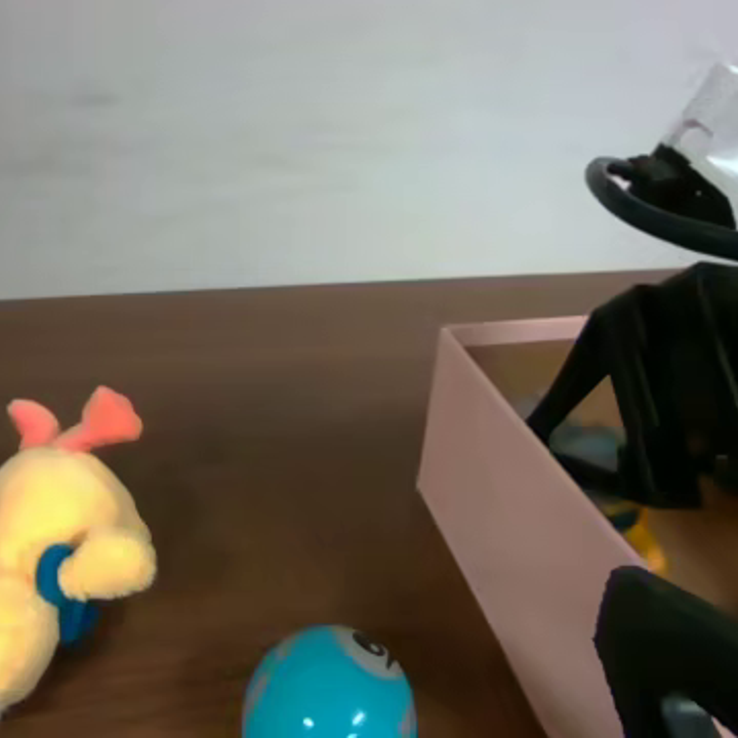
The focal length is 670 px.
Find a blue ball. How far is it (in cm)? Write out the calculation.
Location: (331, 687)
Edges: (251, 681), (406, 681)
Span in the image = 406 - 251 = 155 px
Physical span: about 5.2 cm
Depth = focal length * physical span / span in the image = 670 * 5.2 / 155 = 22.5 cm
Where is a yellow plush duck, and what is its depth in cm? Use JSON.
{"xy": [56, 546], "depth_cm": 26.7}
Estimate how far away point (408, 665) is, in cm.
28.1
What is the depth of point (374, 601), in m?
0.310
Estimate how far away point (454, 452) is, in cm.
32.4
